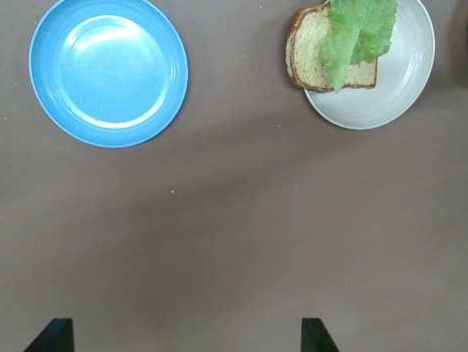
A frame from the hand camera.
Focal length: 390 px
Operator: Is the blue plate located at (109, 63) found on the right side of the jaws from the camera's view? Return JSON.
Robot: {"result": false}
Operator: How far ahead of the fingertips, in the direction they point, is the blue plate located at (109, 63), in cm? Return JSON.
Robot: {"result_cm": 35.9}
